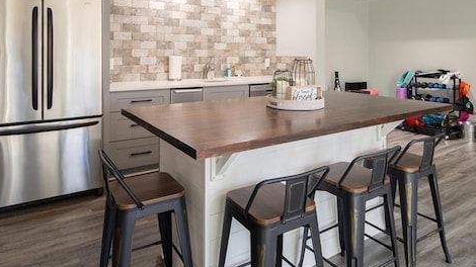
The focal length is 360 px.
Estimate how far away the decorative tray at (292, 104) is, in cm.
234.2
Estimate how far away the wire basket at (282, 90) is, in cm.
248.4
